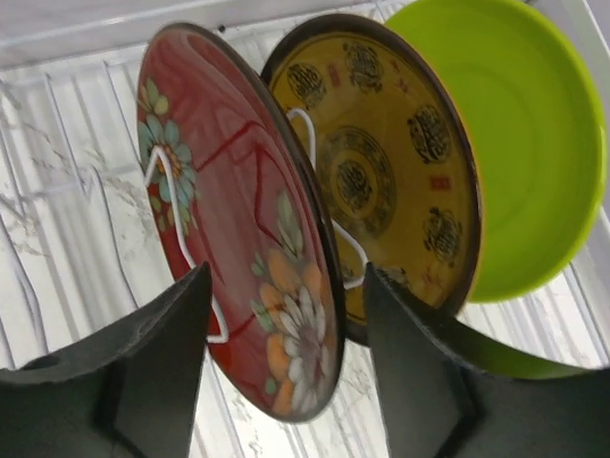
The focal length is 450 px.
Point (433, 144) is less than 0.3 meters from camera, true?
Yes.
How much farther off is point (125, 140) than point (462, 171)? Answer in meters. Roughly is fine.
0.10
Depth of point (194, 156) from the viewer? Answer in meters. Roughly is fine.
0.16
